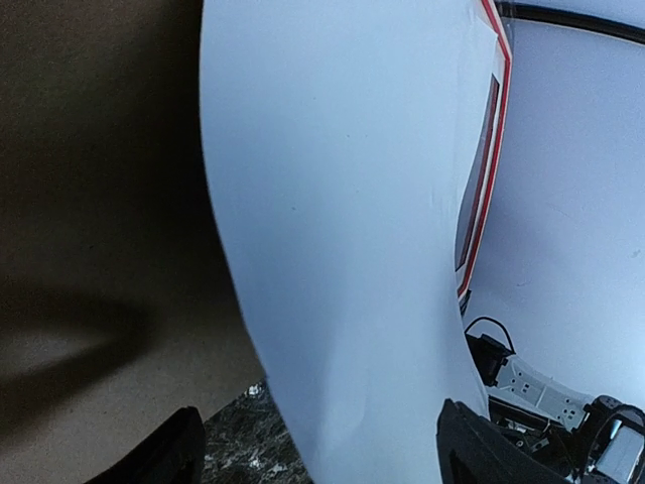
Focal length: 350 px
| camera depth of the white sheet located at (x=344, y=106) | 152 mm |
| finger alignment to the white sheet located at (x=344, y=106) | right 11 mm and up 83 mm |
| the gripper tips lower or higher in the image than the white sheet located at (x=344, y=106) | lower |
